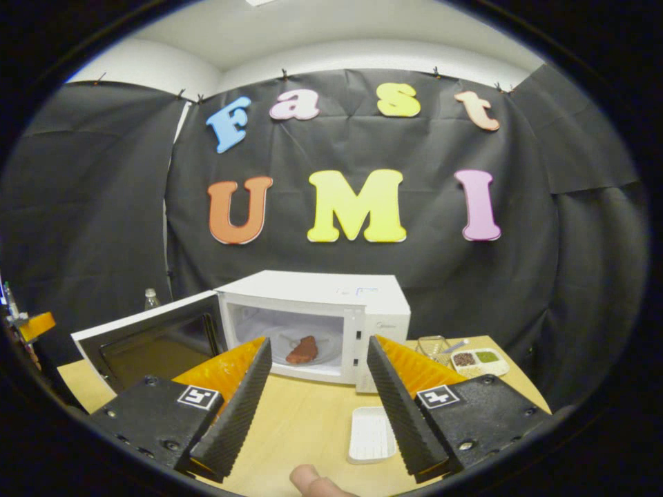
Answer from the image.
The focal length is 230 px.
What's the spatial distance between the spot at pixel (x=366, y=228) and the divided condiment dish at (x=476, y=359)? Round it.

63 centimetres.

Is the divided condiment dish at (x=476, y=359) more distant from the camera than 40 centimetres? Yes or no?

Yes.

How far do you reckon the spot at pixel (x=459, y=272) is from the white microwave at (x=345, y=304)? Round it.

54 centimetres.

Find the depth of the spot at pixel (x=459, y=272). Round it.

71 centimetres.

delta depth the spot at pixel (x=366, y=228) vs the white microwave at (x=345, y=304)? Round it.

38 centimetres.

